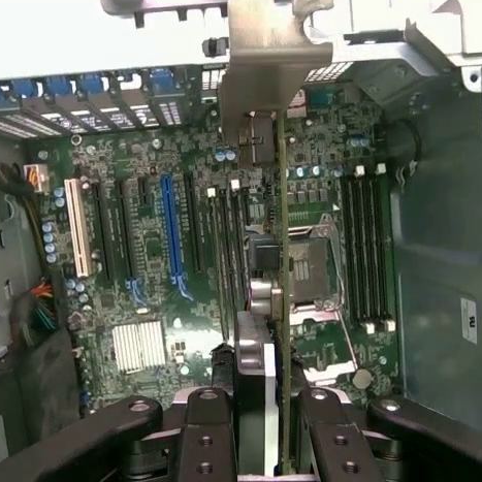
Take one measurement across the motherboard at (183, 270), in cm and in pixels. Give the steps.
Actual span ≈ 31.1 cm
Opposite edges: (57, 293), (390, 234)
Apparent span = √((390 - 57)² + (293 - 234)²) = 338 px
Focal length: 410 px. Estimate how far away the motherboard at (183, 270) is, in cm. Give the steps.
Depth = focal length × actual span / apparent span = 410 × 31.1 / 338 = 37.7 cm
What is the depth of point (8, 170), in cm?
31.1
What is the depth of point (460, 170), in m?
0.266
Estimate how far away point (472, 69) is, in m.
0.232
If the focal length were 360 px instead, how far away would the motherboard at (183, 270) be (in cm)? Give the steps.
Depth = focal length × actual span / apparent span = 360 × 31.1 / 338 = 33.1 cm
